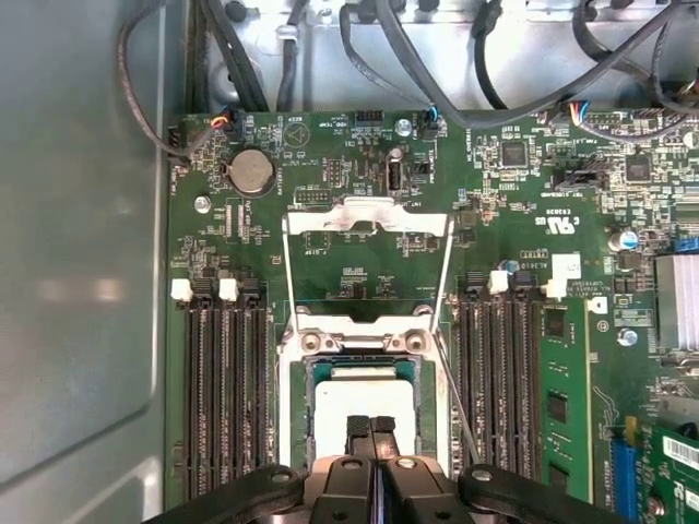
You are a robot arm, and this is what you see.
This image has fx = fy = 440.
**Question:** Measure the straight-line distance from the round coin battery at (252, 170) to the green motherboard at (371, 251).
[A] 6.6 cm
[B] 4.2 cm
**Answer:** A

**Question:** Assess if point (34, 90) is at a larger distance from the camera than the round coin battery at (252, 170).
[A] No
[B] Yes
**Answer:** A

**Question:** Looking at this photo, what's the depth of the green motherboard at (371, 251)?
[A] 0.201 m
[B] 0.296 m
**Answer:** A

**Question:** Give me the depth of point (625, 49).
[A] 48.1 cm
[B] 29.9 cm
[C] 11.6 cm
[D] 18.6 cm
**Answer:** D

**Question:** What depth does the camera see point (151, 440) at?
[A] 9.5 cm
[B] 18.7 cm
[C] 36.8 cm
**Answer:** B

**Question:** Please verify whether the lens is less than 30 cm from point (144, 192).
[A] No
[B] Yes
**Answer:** B

